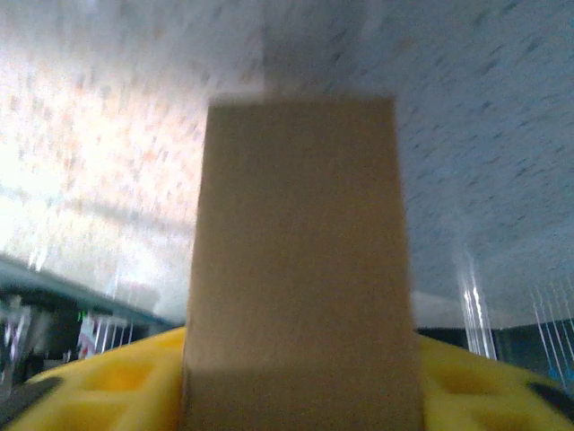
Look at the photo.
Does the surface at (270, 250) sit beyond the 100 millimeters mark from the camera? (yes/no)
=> No
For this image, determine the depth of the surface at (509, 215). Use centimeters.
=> 18.5 centimeters or so.
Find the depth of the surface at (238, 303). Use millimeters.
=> Looks like 64 millimeters.
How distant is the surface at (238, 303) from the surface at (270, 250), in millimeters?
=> 12 millimeters or so.
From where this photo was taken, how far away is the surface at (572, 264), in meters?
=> Somewhere near 0.271 meters.
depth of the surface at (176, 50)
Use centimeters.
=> Looks like 9.0 centimeters.
